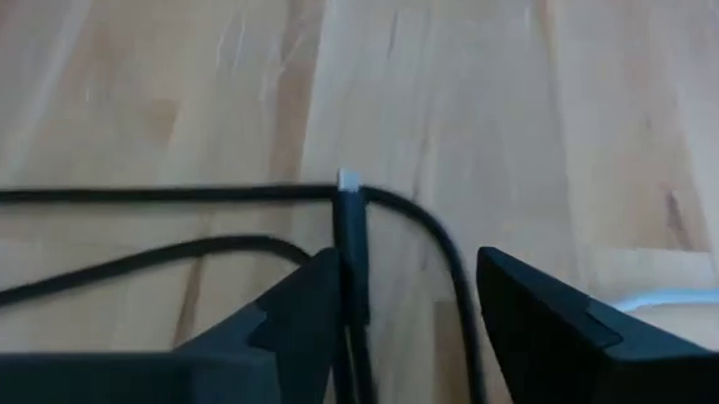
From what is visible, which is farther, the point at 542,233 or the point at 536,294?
the point at 542,233

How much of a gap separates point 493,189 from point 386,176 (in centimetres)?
3.3

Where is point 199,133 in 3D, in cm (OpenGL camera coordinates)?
(-5.1, 2.2, -13.2)

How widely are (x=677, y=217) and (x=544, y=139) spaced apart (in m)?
0.05

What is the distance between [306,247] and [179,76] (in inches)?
2.93

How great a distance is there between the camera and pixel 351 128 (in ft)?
0.44

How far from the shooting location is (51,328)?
0.365 ft

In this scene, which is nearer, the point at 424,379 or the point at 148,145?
the point at 424,379

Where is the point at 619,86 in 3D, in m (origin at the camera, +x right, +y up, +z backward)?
(0.092, 0.041, -0.141)

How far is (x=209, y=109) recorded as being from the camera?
13.6 centimetres

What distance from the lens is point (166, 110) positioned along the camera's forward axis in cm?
13.5

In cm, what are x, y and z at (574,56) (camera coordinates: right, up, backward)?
(7.8, 5.3, -14.5)

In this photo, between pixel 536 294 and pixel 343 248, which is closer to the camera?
pixel 536 294

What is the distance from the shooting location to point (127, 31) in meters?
0.15

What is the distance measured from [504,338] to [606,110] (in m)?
0.10

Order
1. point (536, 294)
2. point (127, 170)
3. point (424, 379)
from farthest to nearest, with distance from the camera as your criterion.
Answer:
point (127, 170)
point (424, 379)
point (536, 294)

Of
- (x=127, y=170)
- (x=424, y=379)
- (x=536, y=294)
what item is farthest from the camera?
(x=127, y=170)

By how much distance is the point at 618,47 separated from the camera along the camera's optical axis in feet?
0.48

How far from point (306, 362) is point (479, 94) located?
10.6 centimetres

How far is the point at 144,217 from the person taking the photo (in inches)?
4.82

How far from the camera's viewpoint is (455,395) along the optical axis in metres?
0.11

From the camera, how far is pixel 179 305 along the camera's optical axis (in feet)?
0.37

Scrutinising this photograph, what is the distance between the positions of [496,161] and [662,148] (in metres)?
0.06
